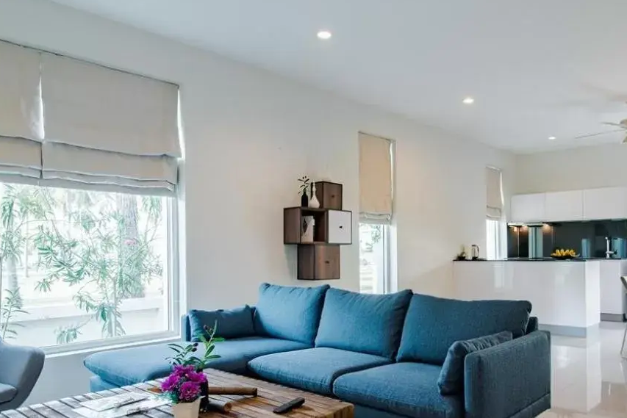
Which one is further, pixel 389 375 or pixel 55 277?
pixel 55 277

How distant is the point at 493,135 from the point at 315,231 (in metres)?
4.06

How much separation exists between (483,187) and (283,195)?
14.6 ft

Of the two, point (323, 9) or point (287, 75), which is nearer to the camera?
point (323, 9)

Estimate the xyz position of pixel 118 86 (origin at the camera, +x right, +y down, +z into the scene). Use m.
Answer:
(-1.53, -0.97, 4.34)

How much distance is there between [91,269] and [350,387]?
2.54 meters

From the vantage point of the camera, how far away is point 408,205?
6.86 metres

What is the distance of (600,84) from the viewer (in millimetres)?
5368

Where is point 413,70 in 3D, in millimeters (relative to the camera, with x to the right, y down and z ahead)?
(1042, -1404, 5179)

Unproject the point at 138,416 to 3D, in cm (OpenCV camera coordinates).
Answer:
(-73, 89, 218)

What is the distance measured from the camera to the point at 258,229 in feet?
16.7

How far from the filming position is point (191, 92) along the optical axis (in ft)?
15.6

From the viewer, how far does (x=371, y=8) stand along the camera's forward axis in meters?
3.88

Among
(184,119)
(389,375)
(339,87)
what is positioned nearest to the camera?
(389,375)

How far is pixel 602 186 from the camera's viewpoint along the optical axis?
8211mm

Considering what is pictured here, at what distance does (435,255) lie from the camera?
728 cm

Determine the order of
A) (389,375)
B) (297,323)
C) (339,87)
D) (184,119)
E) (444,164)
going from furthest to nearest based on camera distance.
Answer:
(444,164) → (339,87) → (184,119) → (297,323) → (389,375)

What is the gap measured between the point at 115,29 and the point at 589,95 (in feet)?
16.5

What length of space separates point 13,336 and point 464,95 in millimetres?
5021

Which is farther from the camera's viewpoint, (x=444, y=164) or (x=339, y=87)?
(x=444, y=164)

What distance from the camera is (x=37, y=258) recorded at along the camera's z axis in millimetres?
4031

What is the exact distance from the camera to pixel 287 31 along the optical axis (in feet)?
14.4

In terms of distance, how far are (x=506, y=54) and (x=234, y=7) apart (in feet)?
8.13
